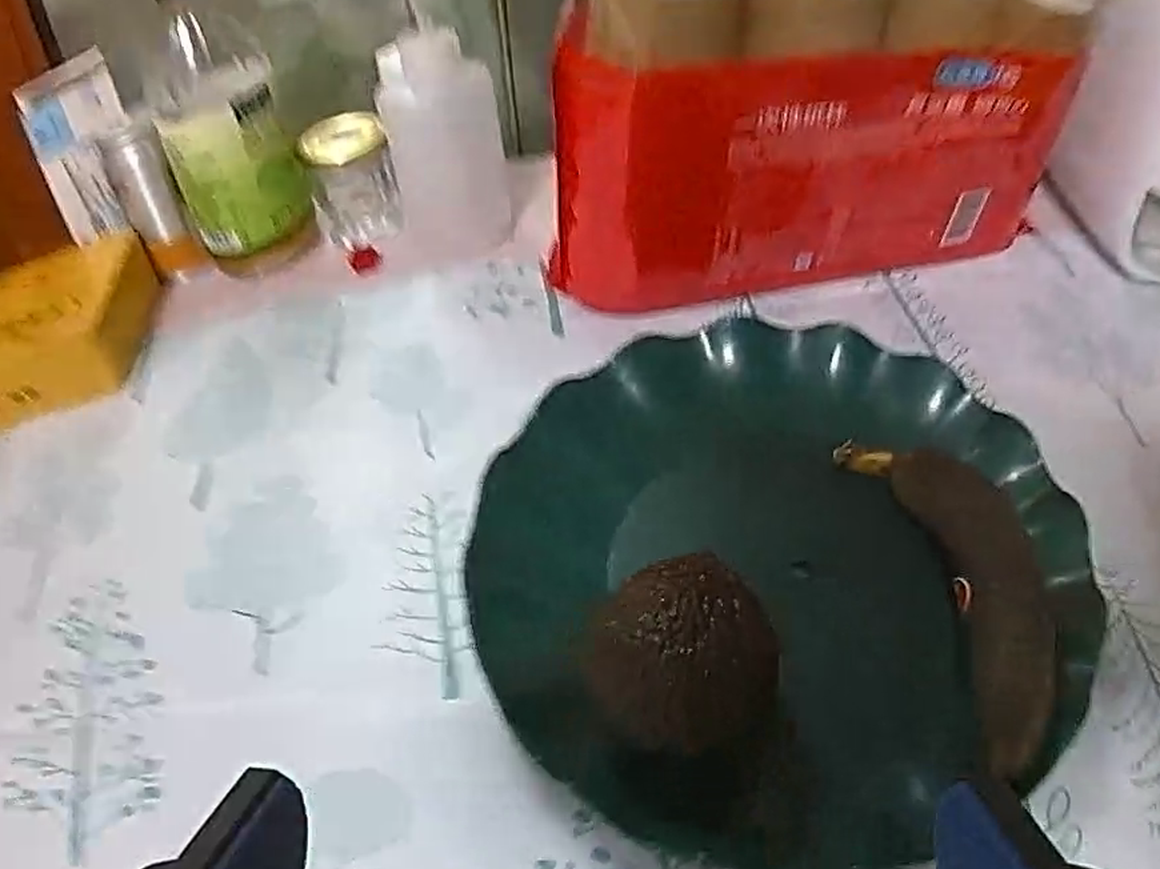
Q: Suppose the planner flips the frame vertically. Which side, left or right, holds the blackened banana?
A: Right.
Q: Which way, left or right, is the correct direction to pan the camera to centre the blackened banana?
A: Right.
